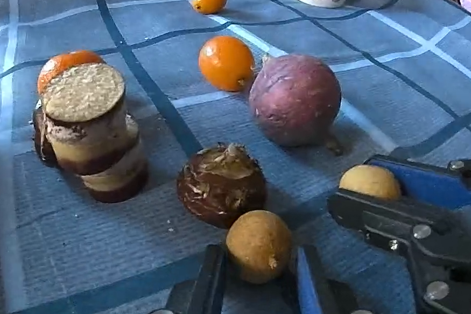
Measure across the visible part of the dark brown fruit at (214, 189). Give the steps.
True size ~ 3.7 cm
Edges: (184, 206), (259, 164)
Size in pixels = sqrt((259 - 184)**2 + (206 - 164)**2) = 86 px
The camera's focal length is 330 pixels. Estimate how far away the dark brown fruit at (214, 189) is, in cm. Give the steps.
Distance = focal length * true size / size in pixels = 330 * 3.7 / 86 = 14.2 cm
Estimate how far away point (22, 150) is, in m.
0.153
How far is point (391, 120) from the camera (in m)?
0.218
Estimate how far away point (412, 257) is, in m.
0.102
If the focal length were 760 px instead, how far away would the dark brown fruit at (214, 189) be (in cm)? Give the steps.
Distance = focal length * true size / size in pixels = 760 * 3.7 / 86 = 32.7 cm
